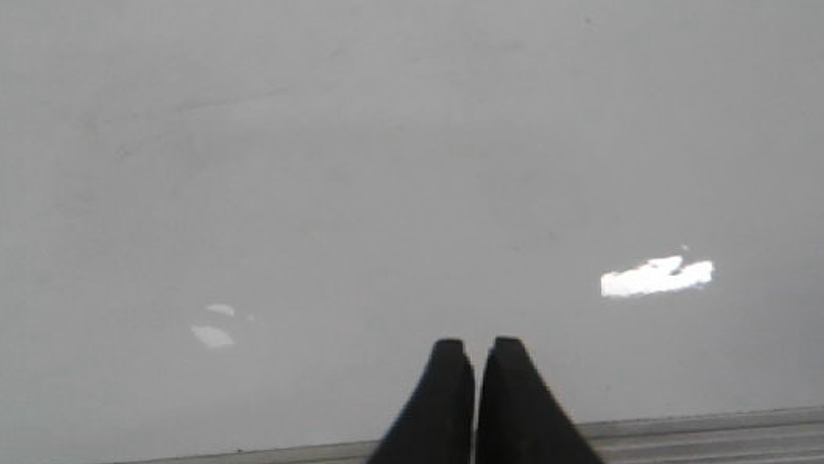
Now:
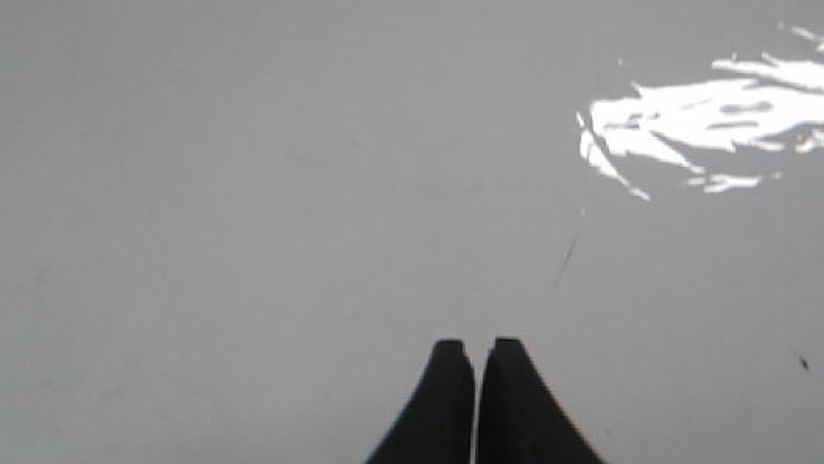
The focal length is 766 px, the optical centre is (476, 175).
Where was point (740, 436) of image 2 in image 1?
[746, 7]
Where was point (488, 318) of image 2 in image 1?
out of view
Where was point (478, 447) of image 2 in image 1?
on the gripper
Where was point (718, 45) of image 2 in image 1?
out of view
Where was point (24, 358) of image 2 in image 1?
out of view
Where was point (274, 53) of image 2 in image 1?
out of view
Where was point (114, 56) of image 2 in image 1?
out of view
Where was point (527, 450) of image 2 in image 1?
on the gripper
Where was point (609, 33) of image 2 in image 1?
out of view
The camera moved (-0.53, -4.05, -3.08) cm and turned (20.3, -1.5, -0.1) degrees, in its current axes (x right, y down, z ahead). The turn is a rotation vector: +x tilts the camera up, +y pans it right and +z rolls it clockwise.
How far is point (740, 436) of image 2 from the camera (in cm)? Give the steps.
Match in image 1: (746, 7)
Lens distortion: small
With the camera's turn undone = (746, 7) rotated by (-20.3, 1.5, 0.1) degrees = (765, 282)
Disparity in y = 282 - 436 = -154 px
Pixels from centre = 282 - 175 = 107 px
Depth = (focal length · move down - pixels from centre · move ahead) / disparity = (766 · (-4.05) - 107 · (-3.08)) / (-154) = (-3102.3 - (-329.56)) / (-154) = -2772.74 / (-154) = 18.0 cm
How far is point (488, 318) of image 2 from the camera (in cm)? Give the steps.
Match in image 1: out of view, so can't triangulate
Estimated depth ≈ 20.1 cm
